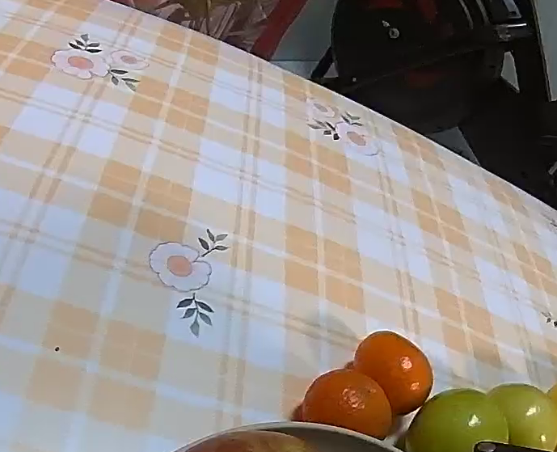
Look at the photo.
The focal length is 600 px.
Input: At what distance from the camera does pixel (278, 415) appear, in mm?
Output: 250
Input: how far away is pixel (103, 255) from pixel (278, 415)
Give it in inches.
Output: 4.2
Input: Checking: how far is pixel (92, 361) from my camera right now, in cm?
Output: 22.6
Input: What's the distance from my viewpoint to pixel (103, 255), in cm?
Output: 26.8
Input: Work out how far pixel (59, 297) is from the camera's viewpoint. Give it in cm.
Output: 24.0
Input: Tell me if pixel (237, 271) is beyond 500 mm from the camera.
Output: No
